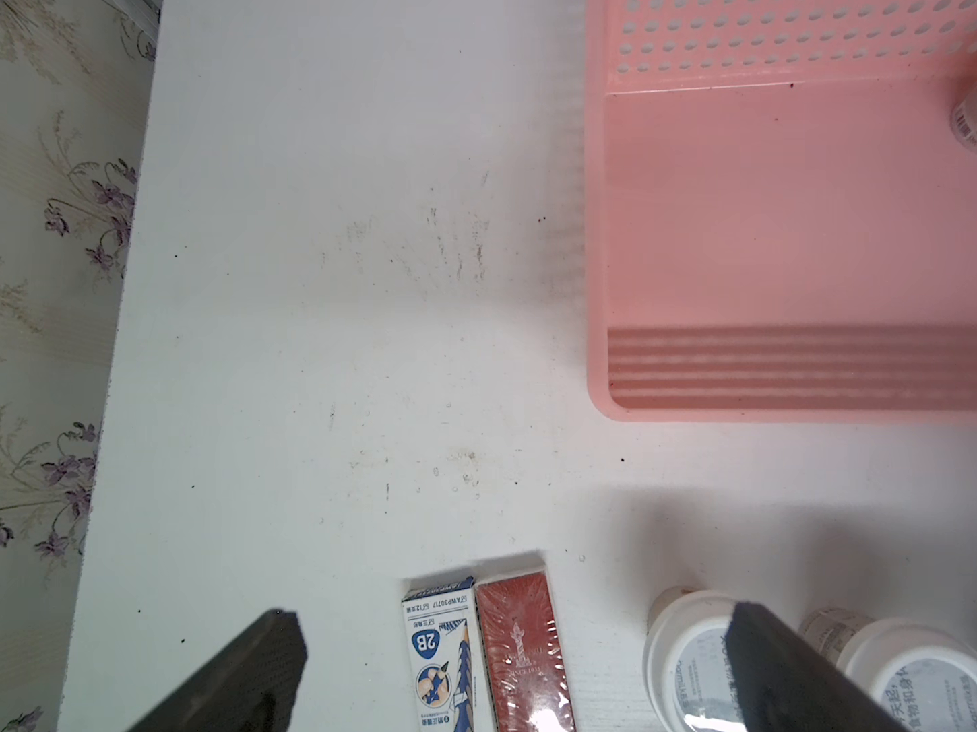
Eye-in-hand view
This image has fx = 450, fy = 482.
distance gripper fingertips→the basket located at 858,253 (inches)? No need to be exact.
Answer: About 13 inches
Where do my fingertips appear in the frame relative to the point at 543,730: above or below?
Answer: Above
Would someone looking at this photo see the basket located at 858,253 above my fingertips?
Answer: Yes
